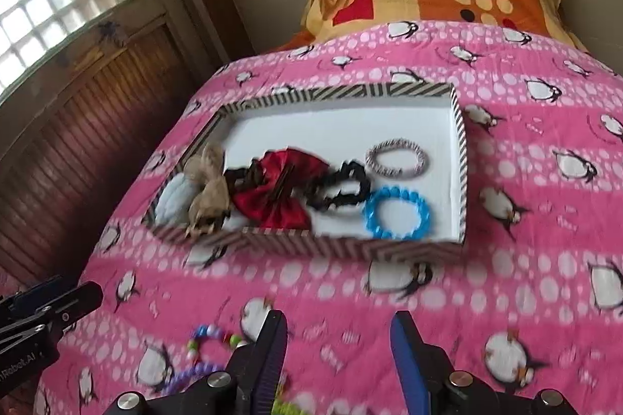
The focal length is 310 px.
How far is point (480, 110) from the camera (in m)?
0.327
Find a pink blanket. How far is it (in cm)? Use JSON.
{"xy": [579, 291], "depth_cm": 18.7}
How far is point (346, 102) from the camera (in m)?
0.371
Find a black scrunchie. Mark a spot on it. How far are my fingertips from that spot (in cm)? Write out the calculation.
Where the fingertips would meet: pixel (335, 326), depth: about 12.9 cm
Black scrunchie: pixel (351, 171), depth: about 30.2 cm
Ahead = object depth - fingertip depth = 30.2 - 12.9 = 17.3 cm
Right of the fingertips: about 1.7 cm
Down from the fingertips: about -10.4 cm
Straight-line distance = sqrt(ahead^2 + right^2 + down^2) = sqrt(17.3^2 + 1.7^2 + (-10.4)^2) = 20.3 cm
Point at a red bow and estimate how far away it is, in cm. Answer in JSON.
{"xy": [270, 204], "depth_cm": 28.1}
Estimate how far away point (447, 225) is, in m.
0.249
